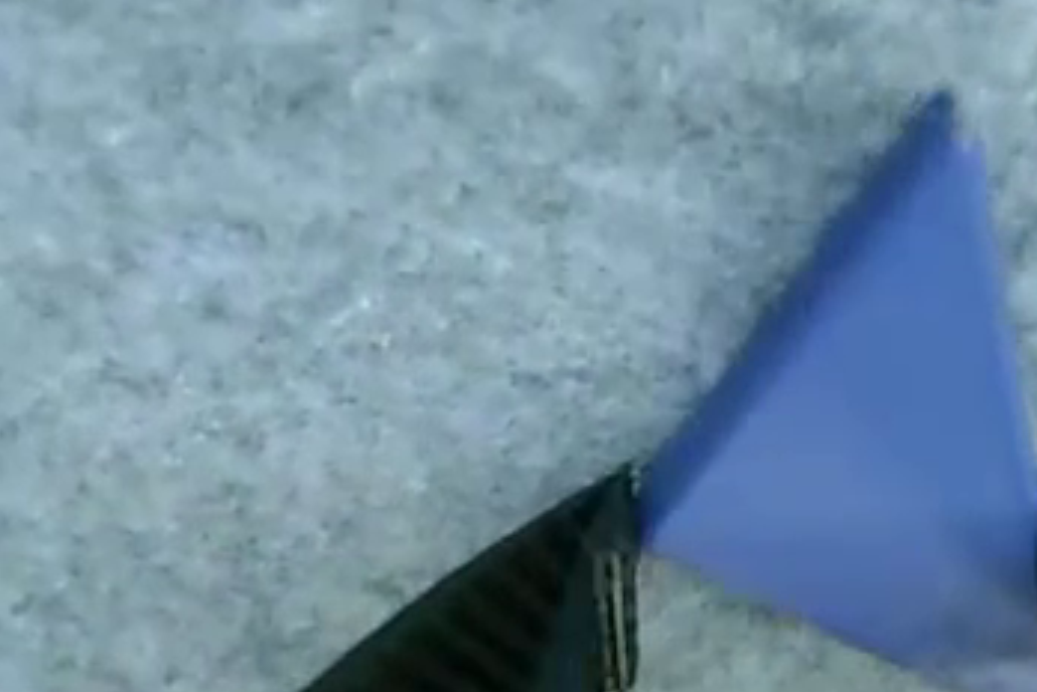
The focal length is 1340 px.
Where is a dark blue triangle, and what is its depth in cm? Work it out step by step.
Position in the image: (856, 484)
Opposite edges: (651, 463), (1023, 410)
Size in pixels = sqrt((1023 - 651)^2 + (463 - 410)^2) = 376 px
Physical size: about 3.3 cm
Depth = focal length * physical size / size in pixels = 1340 * 3.3 / 376 = 11.8 cm
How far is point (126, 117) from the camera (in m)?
0.105
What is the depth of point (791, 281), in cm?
10.8
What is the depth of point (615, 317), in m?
0.113
